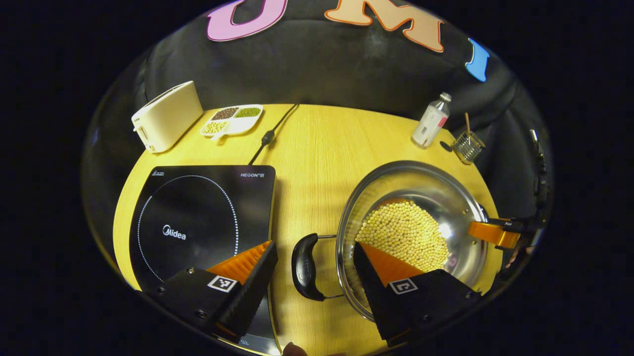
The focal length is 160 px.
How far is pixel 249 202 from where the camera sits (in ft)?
0.574

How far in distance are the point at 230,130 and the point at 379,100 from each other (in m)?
0.435

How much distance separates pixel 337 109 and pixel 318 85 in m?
0.101

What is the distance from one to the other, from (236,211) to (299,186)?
0.113 meters

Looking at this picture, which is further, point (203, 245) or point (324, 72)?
point (324, 72)

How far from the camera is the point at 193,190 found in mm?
175

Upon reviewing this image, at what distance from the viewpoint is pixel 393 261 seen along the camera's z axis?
104mm

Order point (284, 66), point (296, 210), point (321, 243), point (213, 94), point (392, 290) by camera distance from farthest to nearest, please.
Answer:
point (213, 94) > point (284, 66) > point (296, 210) > point (321, 243) > point (392, 290)

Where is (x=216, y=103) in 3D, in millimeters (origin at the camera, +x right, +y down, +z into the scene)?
(-347, -301, 396)

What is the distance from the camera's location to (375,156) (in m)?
0.312

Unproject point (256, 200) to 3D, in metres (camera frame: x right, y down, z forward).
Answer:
(-0.074, 0.027, 0.178)

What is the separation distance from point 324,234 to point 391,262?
0.116 metres

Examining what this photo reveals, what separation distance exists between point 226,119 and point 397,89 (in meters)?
0.500

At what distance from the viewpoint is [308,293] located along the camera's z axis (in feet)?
0.354

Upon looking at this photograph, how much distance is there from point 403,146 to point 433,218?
220 millimetres

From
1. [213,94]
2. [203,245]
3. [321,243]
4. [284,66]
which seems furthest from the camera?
[213,94]

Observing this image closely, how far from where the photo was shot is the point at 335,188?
0.837 ft

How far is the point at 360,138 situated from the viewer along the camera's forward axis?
1.135 ft

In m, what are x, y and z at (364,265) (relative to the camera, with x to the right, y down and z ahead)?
(0.040, 0.081, 0.112)

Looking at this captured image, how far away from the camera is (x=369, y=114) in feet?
1.416

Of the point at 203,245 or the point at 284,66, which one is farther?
the point at 284,66

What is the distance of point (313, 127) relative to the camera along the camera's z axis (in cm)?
35.6

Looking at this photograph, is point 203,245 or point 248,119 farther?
point 248,119
